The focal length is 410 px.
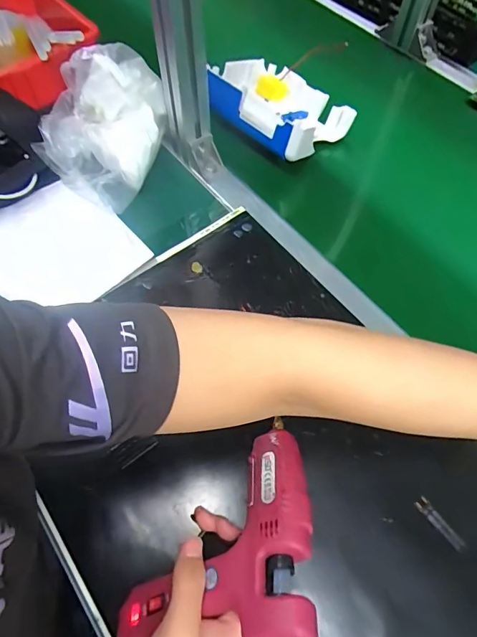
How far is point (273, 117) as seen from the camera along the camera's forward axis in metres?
0.596

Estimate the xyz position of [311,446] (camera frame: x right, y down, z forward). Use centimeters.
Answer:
(7.1, 12.3, 39.7)

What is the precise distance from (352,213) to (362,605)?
2.666ft

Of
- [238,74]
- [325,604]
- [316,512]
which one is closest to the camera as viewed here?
[325,604]

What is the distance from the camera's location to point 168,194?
541mm

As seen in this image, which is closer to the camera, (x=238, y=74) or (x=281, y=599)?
(x=281, y=599)

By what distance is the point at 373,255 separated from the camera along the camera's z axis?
103.1 centimetres

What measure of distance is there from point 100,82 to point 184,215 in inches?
8.13

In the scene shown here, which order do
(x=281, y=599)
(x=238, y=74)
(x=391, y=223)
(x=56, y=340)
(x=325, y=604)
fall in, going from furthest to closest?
(x=391, y=223), (x=238, y=74), (x=325, y=604), (x=281, y=599), (x=56, y=340)

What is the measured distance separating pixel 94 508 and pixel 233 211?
14.71 inches

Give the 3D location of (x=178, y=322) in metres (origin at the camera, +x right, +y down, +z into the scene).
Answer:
(-0.036, 0.002, 0.250)

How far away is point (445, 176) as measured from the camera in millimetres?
875

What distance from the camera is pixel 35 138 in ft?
1.743

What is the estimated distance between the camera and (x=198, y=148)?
54.5cm

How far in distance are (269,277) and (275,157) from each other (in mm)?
201

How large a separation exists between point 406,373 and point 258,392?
0.299 ft

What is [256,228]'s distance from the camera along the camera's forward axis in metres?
0.512

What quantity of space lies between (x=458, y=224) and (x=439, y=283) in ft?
0.501

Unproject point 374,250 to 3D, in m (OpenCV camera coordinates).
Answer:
(0.337, -0.168, 1.025)

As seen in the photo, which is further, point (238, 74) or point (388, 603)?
point (238, 74)

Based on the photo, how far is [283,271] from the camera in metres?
0.484

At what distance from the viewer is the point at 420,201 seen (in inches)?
36.51

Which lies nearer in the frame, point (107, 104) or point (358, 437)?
point (358, 437)
